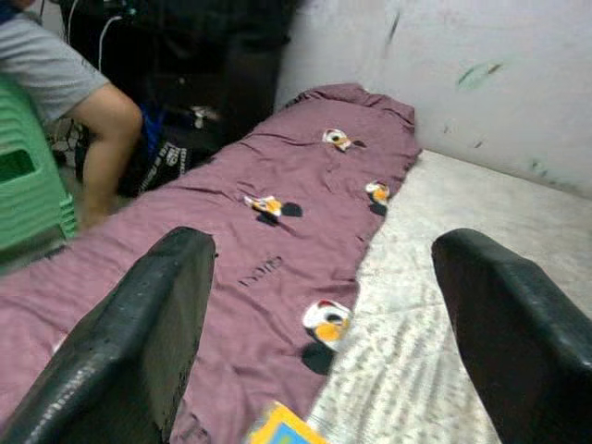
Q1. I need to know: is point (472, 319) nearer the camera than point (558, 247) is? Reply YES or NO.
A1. YES

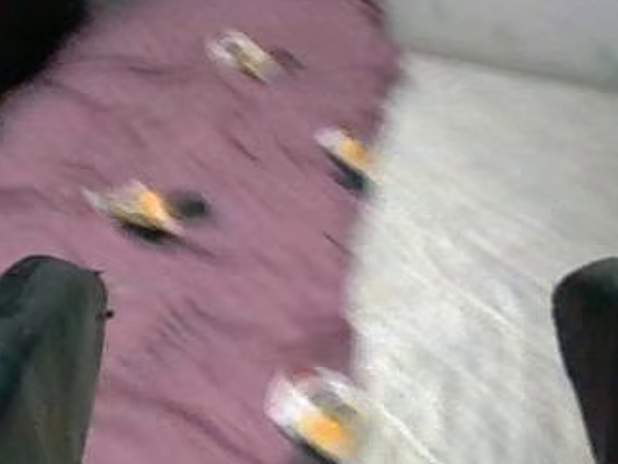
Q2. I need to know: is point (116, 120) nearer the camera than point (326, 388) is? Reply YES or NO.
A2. NO

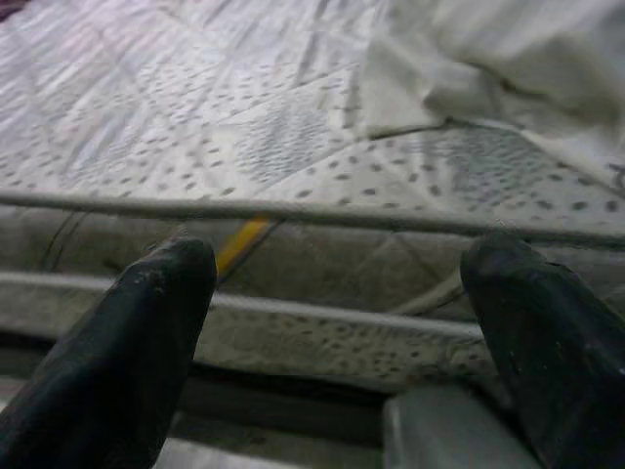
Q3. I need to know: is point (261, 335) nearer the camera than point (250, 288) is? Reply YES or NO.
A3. NO

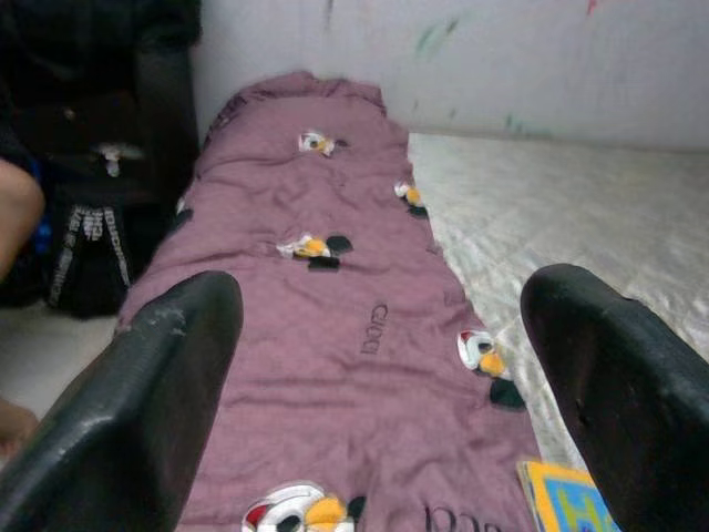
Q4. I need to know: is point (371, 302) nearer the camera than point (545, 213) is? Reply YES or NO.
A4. YES

